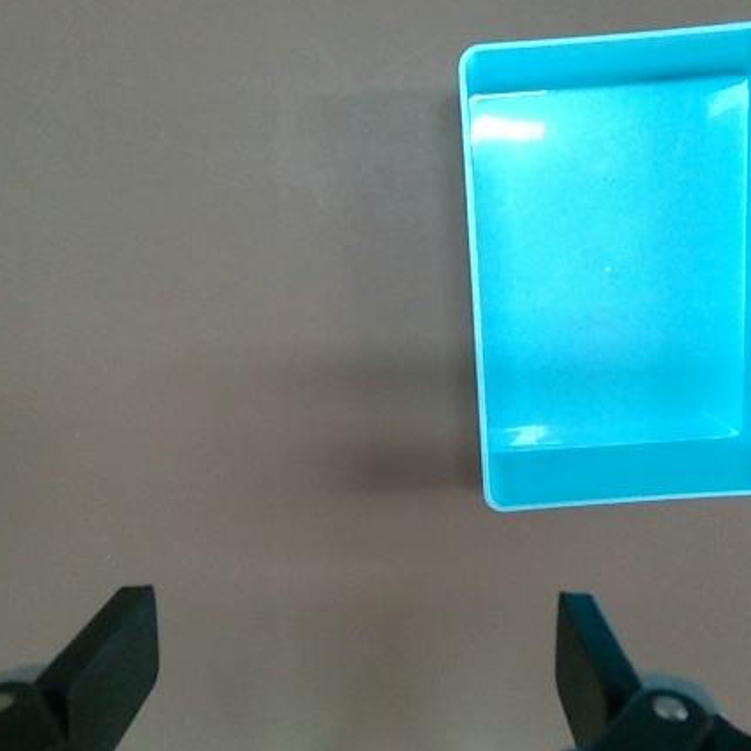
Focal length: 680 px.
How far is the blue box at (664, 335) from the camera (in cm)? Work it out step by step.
Real size ≈ 32.1 cm
Opposite edges: (646, 33), (674, 500)
Apparent size = √((674 - 646)² + (500 - 33)²) = 468 px
Distance = focal length · real size / apparent size = 680 · 32.1 / 468 = 46.6 cm
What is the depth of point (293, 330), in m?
0.577
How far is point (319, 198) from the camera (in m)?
0.555
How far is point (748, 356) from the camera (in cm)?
56.4
